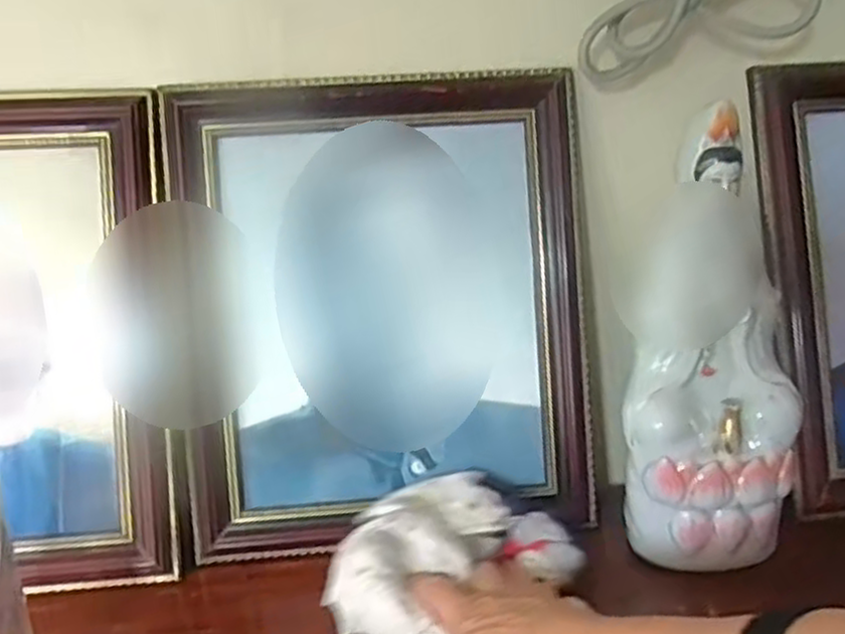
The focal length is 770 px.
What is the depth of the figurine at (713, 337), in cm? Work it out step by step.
Endpoints: (716, 101), (716, 569)
Actual size: about 33.0 cm
Size in pixels = 569 - 101 = 468 px
Depth = focal length * actual size / size in pixels = 770 * 33.0 / 468 = 54.3 cm
